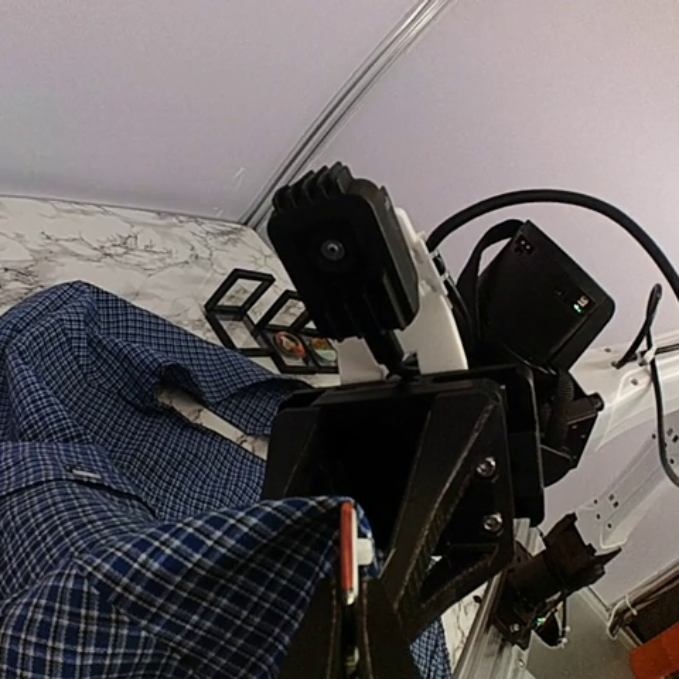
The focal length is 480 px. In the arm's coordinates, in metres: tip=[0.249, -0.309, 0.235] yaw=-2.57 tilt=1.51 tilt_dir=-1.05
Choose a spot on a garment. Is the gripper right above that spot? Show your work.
Garment: at (77, 531)
Spot straight below the gripper: (253, 651)
Gap right in the picture: about -0.054 m
Gap up in the picture: about 0.045 m
Picture right, in the arm's axes = (cos(yaw), sin(yaw)) = (cos(-2.57), sin(-2.57)) = (-0.841, -0.541)
Picture up, in the arm's axes = (-sin(yaw), cos(yaw)) = (0.541, -0.841)
Move = gap right * picture right + gap up * picture up = -0.054 * (-0.841, -0.541) + 0.045 * (0.541, -0.841) = (0.070, -0.009) m
Goal = tip + move = (0.249, -0.309) + (0.070, -0.009) = (0.319, -0.318) m
Length of the move = sqrt(0.070^2 + (-0.009)^2) = 0.071 m
Lined up (within 0.02 m)? 0.071 >= 0.02, so no
